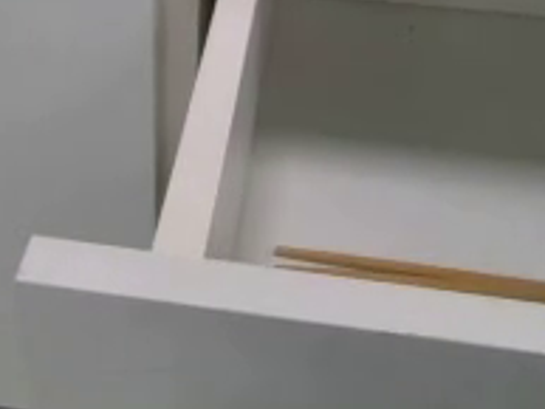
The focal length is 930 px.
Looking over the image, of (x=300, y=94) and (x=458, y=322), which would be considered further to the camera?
(x=300, y=94)

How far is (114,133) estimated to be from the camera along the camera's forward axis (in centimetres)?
48.3

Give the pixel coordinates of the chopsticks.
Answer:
[453, 277]

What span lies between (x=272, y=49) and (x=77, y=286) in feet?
1.228

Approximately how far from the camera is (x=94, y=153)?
0.493 metres

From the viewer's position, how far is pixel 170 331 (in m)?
0.254

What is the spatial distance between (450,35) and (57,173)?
0.278 metres

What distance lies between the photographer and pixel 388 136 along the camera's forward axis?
549 mm

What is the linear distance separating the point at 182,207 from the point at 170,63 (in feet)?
0.501

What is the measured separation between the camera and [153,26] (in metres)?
0.441

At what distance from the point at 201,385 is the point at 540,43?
43.6 centimetres

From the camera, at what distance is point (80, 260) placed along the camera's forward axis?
253 mm

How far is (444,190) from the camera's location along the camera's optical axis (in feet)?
1.719

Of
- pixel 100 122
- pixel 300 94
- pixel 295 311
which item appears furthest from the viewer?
pixel 300 94

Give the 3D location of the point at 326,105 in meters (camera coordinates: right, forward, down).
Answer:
(0.030, 0.564, -0.059)

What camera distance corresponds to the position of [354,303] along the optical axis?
25.2 cm

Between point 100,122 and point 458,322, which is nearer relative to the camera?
point 458,322

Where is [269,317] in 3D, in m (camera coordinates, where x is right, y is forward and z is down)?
(-0.002, 0.247, 0.030)
